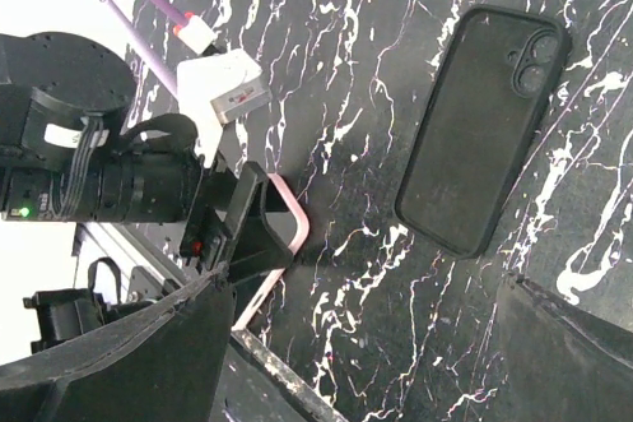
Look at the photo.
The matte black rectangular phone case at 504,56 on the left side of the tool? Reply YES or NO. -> NO
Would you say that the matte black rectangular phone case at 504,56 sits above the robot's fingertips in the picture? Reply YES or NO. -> YES
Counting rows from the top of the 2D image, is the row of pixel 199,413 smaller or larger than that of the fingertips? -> larger
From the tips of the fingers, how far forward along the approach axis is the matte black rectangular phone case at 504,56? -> approx. 7.4 in
